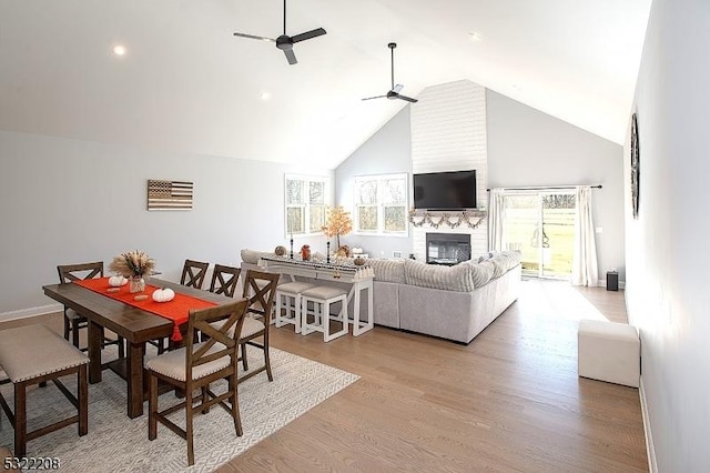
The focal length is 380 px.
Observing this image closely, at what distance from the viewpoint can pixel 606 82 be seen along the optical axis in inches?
157

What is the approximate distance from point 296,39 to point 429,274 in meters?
3.20

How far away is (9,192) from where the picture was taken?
545 cm

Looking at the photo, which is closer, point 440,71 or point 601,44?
point 601,44

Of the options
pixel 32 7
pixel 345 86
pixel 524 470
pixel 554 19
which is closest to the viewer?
pixel 524 470

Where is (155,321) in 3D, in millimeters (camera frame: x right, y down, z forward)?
(-1445, 616, 2781)

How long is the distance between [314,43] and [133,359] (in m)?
5.54

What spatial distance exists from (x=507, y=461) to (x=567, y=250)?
272 inches

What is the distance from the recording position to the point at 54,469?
2.39 m

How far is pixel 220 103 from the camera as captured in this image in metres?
6.86

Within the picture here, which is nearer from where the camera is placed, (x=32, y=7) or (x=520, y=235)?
(x=32, y=7)

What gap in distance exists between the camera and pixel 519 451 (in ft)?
8.44

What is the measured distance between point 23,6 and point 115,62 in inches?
45.1

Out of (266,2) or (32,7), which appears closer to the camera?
(32,7)

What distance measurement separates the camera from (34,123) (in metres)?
5.53

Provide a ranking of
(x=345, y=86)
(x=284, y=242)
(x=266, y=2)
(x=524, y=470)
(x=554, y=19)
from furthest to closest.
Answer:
(x=284, y=242), (x=345, y=86), (x=266, y=2), (x=554, y=19), (x=524, y=470)

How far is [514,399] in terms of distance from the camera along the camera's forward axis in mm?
3271

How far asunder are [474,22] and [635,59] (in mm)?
1434

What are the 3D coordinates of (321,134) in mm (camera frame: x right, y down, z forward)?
(-827, -2481, 9367)

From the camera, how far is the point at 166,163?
7.24m

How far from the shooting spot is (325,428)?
286 cm

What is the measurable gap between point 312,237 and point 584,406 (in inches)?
319

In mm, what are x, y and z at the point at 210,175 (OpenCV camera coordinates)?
(-3008, -1256, 7965)
